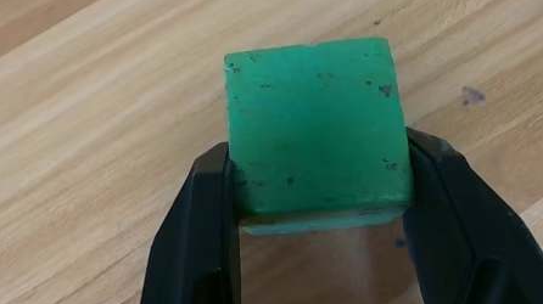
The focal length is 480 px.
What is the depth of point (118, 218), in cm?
14.6
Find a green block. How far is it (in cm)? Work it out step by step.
Pixel: (315, 133)
Opposite edges: (229, 147), (405, 127)
Apparent size = sqrt((405 - 229)^2 + (147 - 127)^2) = 177 px
Physical size: about 3.9 cm
Depth = focal length * physical size / apparent size = 480 * 3.9 / 177 = 10.6 cm
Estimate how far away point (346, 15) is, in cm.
16.0
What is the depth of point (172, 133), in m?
0.153
